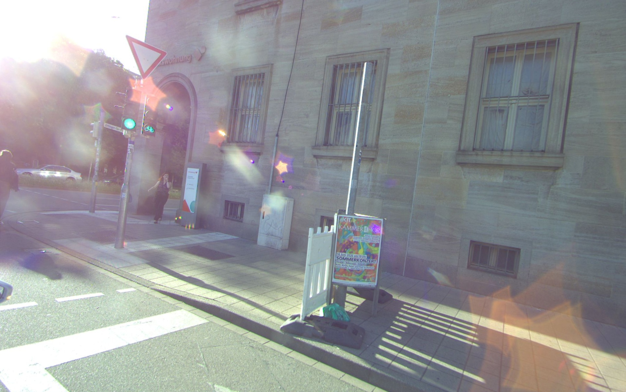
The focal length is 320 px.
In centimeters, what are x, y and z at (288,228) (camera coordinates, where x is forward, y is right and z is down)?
(826, -66, 59)

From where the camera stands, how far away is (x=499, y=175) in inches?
235

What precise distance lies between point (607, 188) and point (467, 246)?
2.29 meters

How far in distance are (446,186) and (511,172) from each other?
3.70 feet

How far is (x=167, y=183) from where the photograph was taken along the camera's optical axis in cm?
1050

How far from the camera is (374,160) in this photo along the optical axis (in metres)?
7.18

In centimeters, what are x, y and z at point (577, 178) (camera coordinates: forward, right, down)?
(540, 441, -42)

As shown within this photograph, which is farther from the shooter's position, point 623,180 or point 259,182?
point 259,182

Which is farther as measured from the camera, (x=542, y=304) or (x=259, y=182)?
(x=259, y=182)

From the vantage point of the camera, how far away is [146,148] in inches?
473

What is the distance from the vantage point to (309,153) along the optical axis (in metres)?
8.15

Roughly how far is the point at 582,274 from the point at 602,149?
198cm

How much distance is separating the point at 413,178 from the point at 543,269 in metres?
2.74

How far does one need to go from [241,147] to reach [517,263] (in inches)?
284

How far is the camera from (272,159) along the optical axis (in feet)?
28.8

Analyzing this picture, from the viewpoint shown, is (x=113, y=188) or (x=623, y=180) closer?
(x=623, y=180)

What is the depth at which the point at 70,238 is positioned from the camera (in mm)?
7277

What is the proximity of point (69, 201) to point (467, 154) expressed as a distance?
16.6 metres

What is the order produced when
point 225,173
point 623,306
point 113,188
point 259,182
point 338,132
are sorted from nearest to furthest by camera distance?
point 623,306, point 338,132, point 259,182, point 225,173, point 113,188

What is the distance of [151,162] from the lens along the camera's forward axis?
12.2 metres

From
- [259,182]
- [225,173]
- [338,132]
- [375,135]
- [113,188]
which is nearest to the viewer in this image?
[375,135]

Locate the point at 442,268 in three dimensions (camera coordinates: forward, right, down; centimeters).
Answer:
(637, 255, 122)

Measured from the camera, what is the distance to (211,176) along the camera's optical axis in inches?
395
